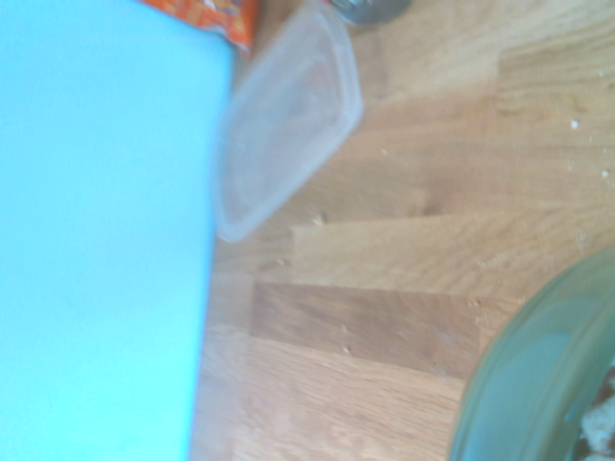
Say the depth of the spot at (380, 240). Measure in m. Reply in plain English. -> Maybe 0.413 m.
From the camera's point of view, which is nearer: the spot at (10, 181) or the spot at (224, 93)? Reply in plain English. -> The spot at (10, 181) is closest.
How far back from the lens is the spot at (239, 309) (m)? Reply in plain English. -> Depth: 0.553 m.
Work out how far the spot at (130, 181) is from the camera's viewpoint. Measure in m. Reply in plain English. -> Its depth is about 0.578 m.
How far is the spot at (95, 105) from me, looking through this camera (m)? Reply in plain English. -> Looks like 0.556 m.
